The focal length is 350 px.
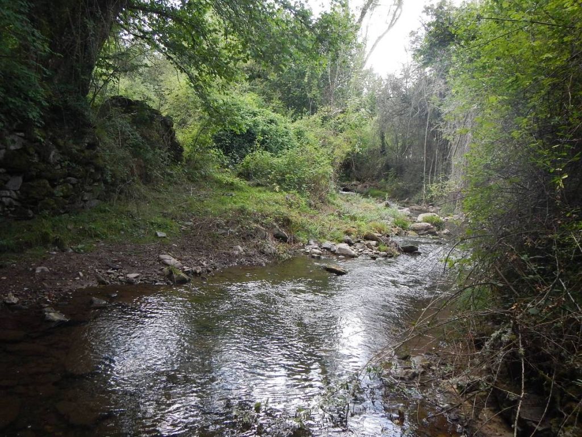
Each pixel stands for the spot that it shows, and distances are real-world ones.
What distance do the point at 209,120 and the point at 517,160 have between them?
8.10 m

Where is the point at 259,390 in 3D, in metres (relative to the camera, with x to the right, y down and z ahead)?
(-0.34, 1.86, 3.79)

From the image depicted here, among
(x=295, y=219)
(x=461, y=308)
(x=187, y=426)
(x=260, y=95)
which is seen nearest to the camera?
(x=187, y=426)

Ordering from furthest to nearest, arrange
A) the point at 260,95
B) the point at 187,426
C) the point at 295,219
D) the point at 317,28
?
the point at 260,95 > the point at 295,219 > the point at 317,28 > the point at 187,426

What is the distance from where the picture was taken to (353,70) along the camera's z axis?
23625 millimetres

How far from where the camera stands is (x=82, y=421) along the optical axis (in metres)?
3.06

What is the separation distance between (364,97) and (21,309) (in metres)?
21.2

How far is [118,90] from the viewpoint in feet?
33.7

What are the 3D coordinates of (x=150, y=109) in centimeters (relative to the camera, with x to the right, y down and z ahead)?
(-437, -340, 1088)

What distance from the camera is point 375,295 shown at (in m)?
7.21

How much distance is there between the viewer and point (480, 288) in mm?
3969

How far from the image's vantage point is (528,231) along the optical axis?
341cm

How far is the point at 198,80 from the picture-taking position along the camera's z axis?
8.91 meters

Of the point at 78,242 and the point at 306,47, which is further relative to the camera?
the point at 306,47

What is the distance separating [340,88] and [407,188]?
26.8 ft

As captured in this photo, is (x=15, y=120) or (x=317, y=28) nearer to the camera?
(x=15, y=120)

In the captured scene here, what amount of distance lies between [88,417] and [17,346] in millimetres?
1658

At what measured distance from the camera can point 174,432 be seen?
10.0 ft

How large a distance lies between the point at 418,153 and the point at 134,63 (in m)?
19.6

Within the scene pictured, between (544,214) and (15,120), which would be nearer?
(544,214)

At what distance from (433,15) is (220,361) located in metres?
21.3

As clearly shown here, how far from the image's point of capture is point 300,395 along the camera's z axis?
3.75m

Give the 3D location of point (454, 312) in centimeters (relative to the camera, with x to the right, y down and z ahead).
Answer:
(204, 117, 435)
